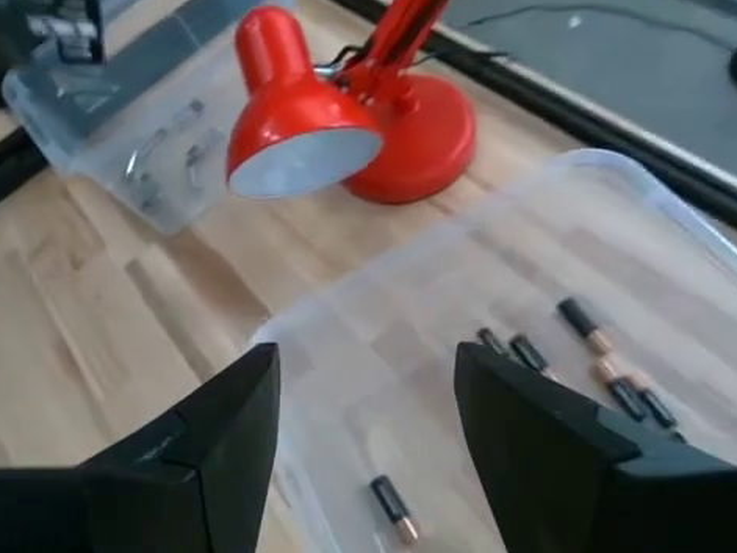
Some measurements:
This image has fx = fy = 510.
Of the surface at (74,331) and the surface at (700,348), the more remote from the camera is the surface at (74,331).
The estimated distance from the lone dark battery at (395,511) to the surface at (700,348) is 254 mm.
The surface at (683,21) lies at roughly 1675 mm from the camera.
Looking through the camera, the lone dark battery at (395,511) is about 370 mm away.
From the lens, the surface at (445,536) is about 362 mm away.
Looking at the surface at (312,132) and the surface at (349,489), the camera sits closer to the surface at (312,132).
